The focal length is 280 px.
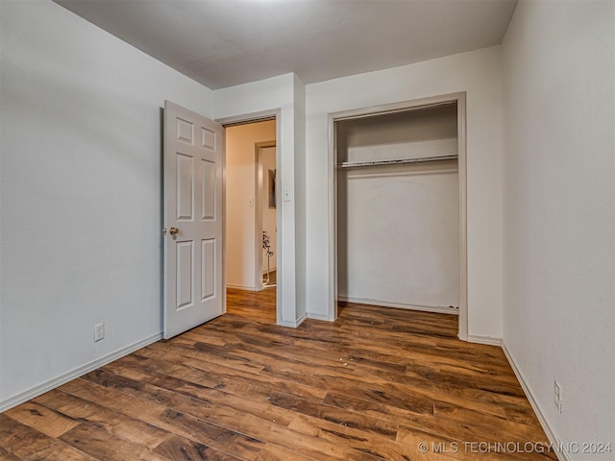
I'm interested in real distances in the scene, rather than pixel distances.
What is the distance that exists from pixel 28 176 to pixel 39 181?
0.06m

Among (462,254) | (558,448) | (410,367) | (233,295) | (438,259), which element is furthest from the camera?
(233,295)

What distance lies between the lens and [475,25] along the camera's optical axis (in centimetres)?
207

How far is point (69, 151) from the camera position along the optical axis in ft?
6.17

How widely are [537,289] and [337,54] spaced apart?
2.29m

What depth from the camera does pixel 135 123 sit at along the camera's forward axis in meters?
2.31

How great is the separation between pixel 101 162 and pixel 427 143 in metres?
3.17

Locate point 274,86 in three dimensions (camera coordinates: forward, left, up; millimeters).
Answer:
(2848, 335, 1450)

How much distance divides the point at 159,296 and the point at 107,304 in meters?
0.46

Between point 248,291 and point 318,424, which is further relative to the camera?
point 248,291

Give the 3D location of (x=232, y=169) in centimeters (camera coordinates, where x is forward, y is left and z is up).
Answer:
(429, 115, 93)

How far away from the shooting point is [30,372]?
1.69 m

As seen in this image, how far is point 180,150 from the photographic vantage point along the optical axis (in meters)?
2.58

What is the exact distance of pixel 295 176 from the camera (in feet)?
9.18

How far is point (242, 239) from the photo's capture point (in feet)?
13.9

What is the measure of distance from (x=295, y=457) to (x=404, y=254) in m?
2.55

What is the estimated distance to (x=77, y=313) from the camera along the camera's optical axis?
193 centimetres

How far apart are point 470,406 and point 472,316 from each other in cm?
103

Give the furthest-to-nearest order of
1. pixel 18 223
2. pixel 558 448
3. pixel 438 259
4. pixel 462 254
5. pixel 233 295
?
pixel 233 295 > pixel 438 259 > pixel 462 254 > pixel 18 223 > pixel 558 448

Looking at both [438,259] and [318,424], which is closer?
[318,424]

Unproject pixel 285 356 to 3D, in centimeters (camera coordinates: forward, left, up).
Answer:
(219, 17, -98)

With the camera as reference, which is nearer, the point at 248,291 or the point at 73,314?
the point at 73,314

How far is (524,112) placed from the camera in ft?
5.72
